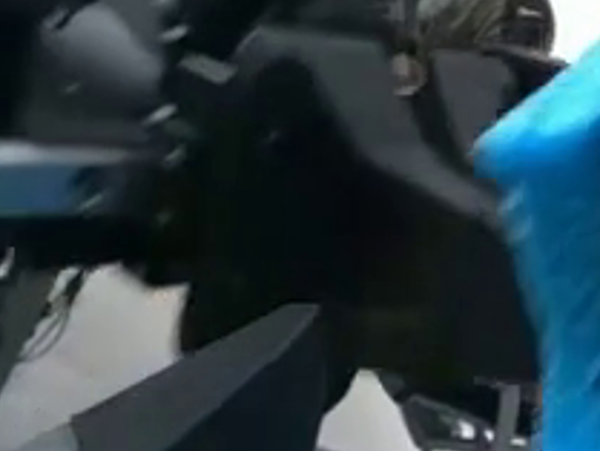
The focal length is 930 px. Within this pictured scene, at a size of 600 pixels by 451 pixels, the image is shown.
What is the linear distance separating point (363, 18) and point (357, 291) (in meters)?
0.073

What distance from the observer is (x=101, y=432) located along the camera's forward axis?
8.0 cm

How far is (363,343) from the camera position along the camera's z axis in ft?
0.527

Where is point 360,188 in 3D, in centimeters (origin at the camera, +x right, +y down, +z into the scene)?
(1.0, -0.6, 15.6)

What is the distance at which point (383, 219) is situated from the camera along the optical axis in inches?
6.10

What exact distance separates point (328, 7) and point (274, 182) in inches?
2.32

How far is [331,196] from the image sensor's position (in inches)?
6.28

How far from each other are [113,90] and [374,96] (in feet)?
0.172

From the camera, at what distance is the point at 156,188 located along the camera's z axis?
16.6cm

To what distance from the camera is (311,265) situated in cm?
16.5

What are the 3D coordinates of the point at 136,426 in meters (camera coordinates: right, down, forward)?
(-0.012, 0.016, 0.080)

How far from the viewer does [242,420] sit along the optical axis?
8.8 cm

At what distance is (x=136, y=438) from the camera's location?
0.258ft

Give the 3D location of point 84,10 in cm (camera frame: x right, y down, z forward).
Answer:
(-4.2, -4.4, 20.5)

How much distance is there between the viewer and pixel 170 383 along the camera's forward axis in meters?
0.089
